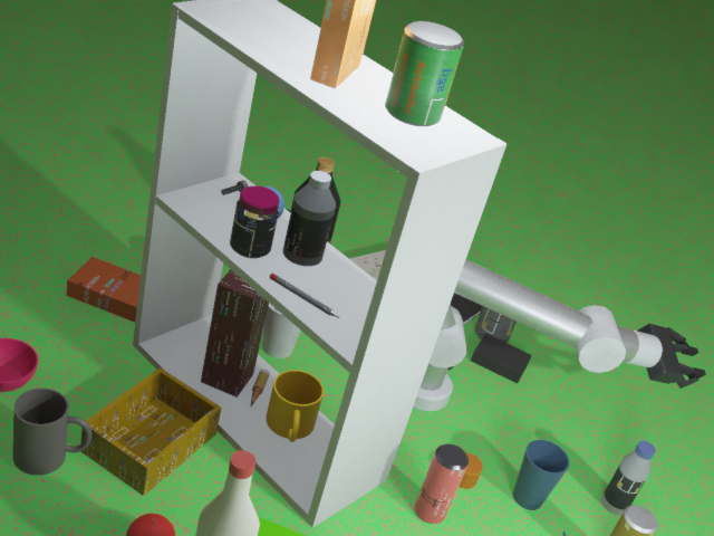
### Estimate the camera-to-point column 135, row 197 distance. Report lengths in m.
2.06 meters.

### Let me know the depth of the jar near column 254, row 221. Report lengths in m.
1.37 meters.

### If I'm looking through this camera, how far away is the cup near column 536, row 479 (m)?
1.53 meters.

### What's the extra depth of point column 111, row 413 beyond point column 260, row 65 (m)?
0.25 meters.

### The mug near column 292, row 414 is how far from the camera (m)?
1.54 meters.

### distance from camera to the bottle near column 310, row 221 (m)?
1.38 meters.

